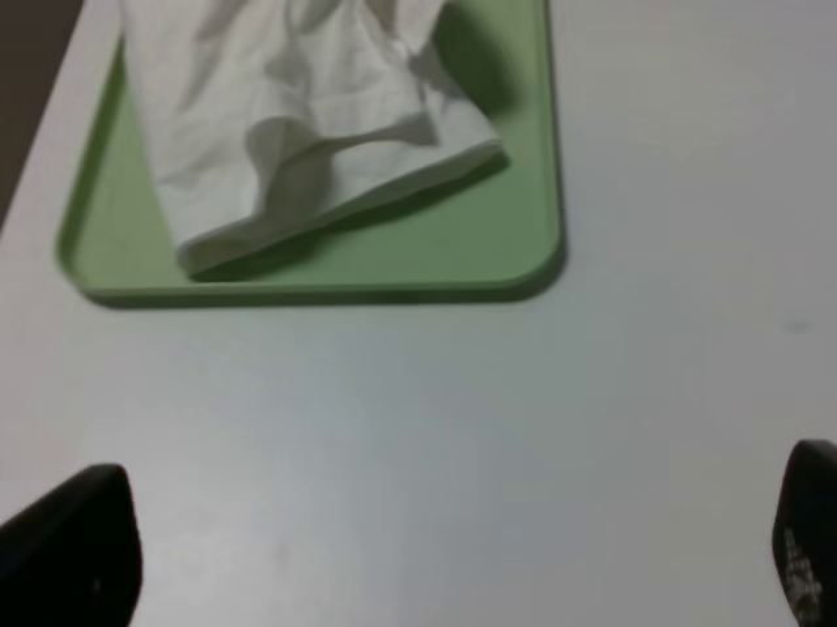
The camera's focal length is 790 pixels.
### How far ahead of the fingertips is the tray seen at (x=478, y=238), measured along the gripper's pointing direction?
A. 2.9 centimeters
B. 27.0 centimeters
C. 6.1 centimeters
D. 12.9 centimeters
B. 27.0 centimeters

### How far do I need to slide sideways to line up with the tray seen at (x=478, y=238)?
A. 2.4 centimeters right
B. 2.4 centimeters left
A. 2.4 centimeters right

